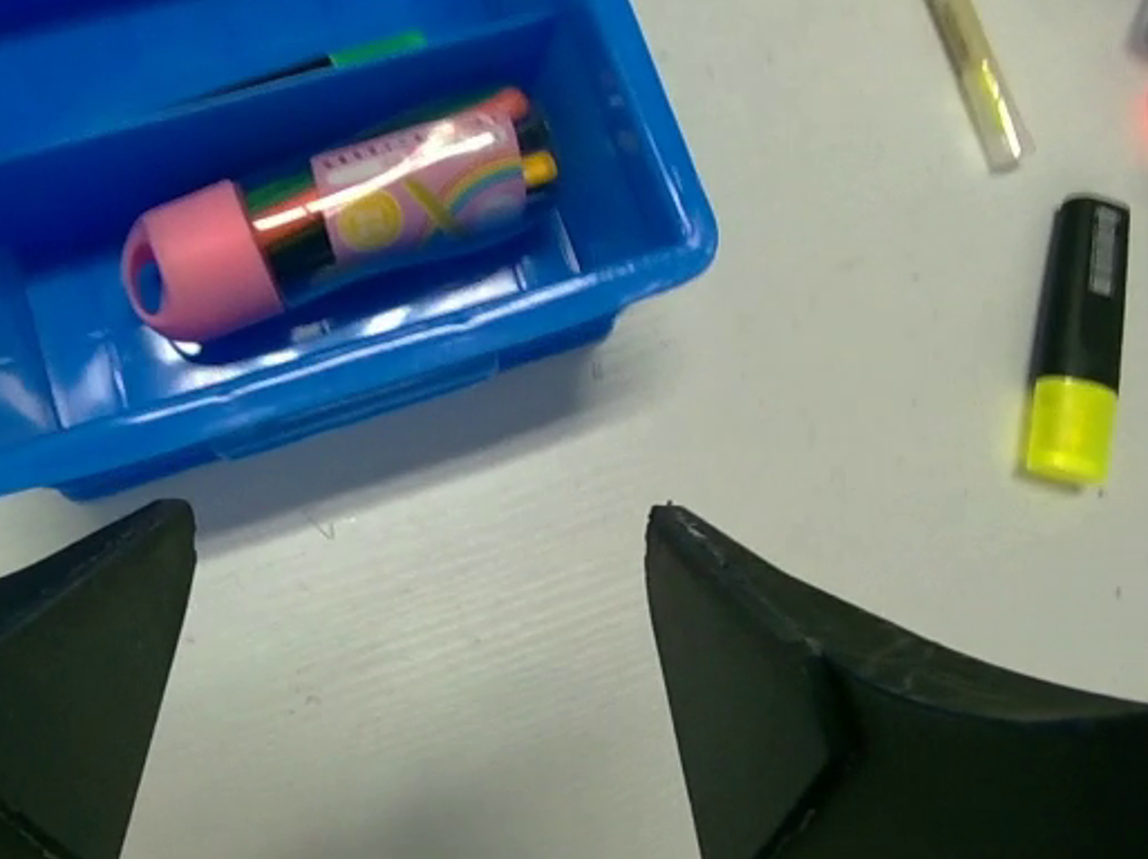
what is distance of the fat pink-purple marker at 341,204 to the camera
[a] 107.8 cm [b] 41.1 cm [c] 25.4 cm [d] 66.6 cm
c
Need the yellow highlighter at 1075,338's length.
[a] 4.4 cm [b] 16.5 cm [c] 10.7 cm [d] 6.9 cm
c
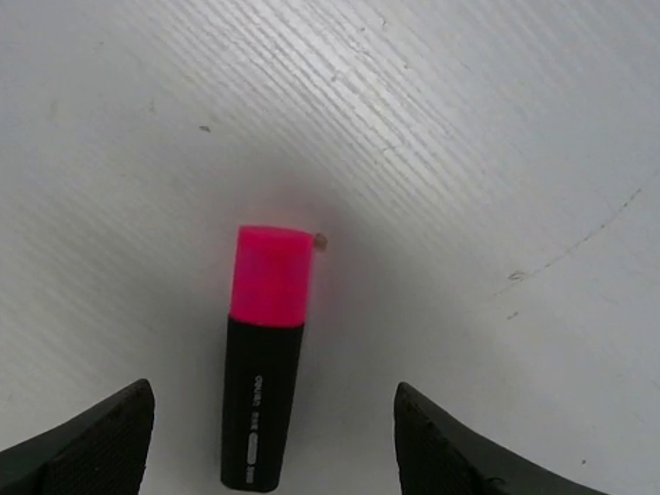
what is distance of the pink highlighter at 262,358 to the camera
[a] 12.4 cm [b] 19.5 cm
b
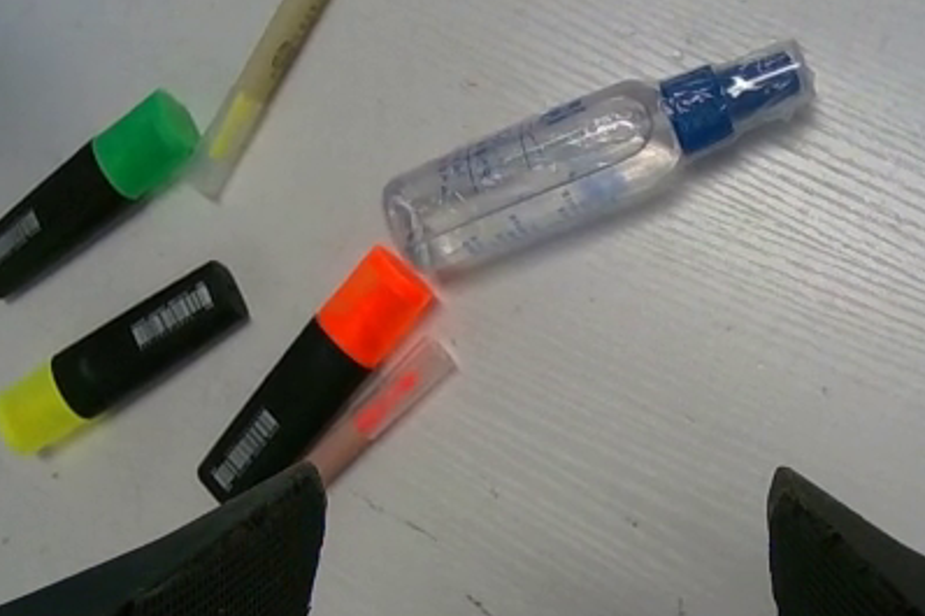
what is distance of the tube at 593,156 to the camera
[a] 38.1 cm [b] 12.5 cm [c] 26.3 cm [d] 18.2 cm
c
